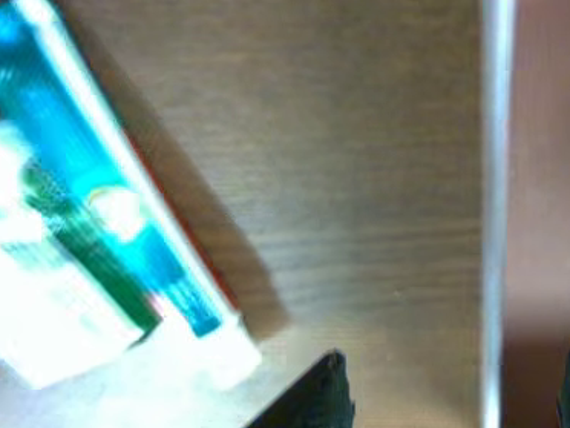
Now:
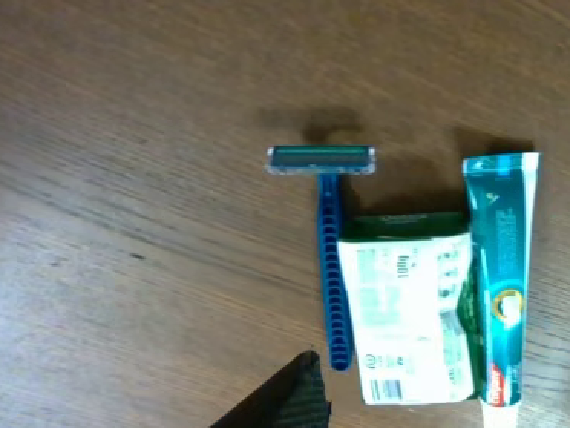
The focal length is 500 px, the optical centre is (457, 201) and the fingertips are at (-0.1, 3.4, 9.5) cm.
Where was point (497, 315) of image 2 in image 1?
[102, 226]
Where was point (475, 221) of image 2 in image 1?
[8, 115]
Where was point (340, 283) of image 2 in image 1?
out of view
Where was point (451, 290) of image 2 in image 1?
out of view
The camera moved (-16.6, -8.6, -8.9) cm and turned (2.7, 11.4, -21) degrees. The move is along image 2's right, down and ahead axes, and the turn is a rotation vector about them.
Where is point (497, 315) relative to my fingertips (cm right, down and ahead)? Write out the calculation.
In image 1: (102, 226)
Lens distortion: small
With the camera's turn undone = (102, 226) rotated by (-2.7, -11.4, 21) degrees = (-57, 83)
Disparity in x = -57 - 497 = -554 px
Pixels from centre = -57 - 457 = -514 px
Depth = (focal length * move right - pixels from centre * move ahead) / disparity = (500 * (-16.6) - (-514) * (-8.9)) / (-554) = (-8300 - 4574.6) / (-554) = -12874.6 / (-554) = 23.2 cm
Right of the camera = (x - centre x) * depth / focal length = (497 - 457) * 23.2 / 500 = 1.9 cm
Down from the camera = (y - centre y) * depth / focal length = (315 - 201) * 23.2 / 500 = 5.3 cm
From the fingertips = (right, down, depth) - fingertips = (1.9, 5.3, 23.2) - (-0.1, 3.4, 9.5) = (2.0, 1.9, 13.7) cm
Between the fingers? no
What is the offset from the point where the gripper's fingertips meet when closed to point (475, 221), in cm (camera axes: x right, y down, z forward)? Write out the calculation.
In image 1: (8, 115)
Lens distortion: small
With the camera's turn undone = (8, 115) rotated by (-2.7, -11.4, 21) degrees = (-124, -86)
Disparity in x = -124 - 475 = -599 px
Pixels from centre = -124 - 457 = -581 px
Depth = (focal length * move right - pixels from centre * move ahead) / disparity = (500 * (-16.6) - (-581) * (-8.9)) / (-599) = (-8300 - 5170.9) / (-599) = -13470.9 / (-599) = 22.5 cm
Right of the camera = (x - centre x) * depth / focal length = (475 - 457) * 22.5 / 500 = 0.8 cm
Down from the camera = (y - centre y) * depth / focal length = (221 - 201) * 22.5 / 500 = 0.9 cm
From the fingertips = (right, down, depth) - fingertips = (0.8, 0.9, 22.5) - (-0.1, 3.4, 9.5) = (0.9, -2.5, 13.0) cm
Between the fingers? no
